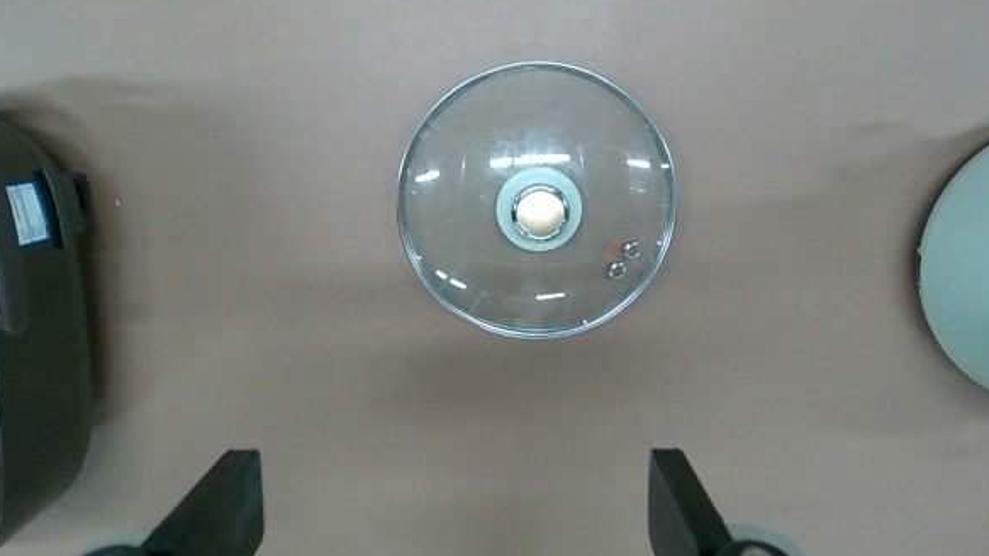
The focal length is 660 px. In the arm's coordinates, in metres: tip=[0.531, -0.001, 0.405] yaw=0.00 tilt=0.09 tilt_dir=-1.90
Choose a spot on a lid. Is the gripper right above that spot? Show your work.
Lid: at (536, 207)
Where the gripper would land: (499, 213)
Offset right in the image ~ 0.030 m
Offset up in the image ~ 0.007 m
Image right, in the arm's axes = (cos(yaw), sin(yaw)) = (cos(0.00), sin(0.00)) = (1.000, 0.000)
Image up, in the arm's axes = (-sin(yaw), cos(yaw)) = (0.000, 1.000)
Move = offset right * image right + offset up * image up = 0.030 * (1.000, 0.000) + 0.007 * (0.000, 1.000) = (0.030, 0.007) m
Target = tip + move = (0.531, -0.001) + (0.030, 0.007) = (0.561, 0.006) m
Length of the move = sqrt(0.030**2 + 0.007**2) = 0.031 m
Lined up (within 0.02 m)? 0.031 >= 0.02, so no
